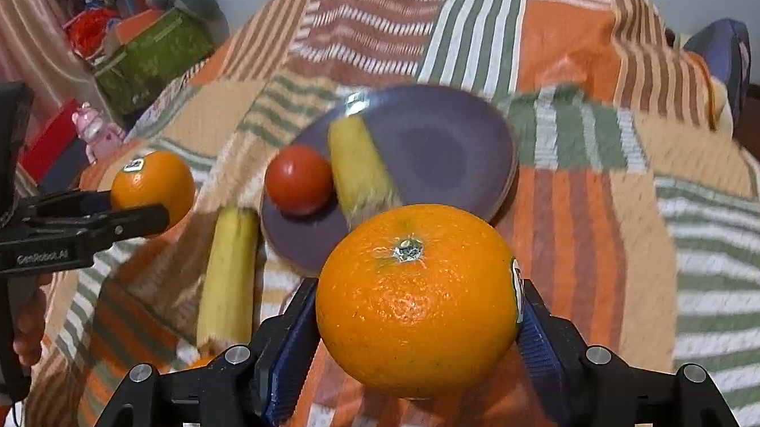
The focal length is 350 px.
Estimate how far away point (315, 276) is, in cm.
19.8
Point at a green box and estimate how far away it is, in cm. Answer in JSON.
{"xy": [153, 60], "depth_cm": 104.1}
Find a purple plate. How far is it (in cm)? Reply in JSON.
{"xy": [454, 148], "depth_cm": 25.3}
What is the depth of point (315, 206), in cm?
23.7
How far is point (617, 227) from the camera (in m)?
0.18
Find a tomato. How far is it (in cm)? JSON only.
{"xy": [299, 180], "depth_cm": 22.5}
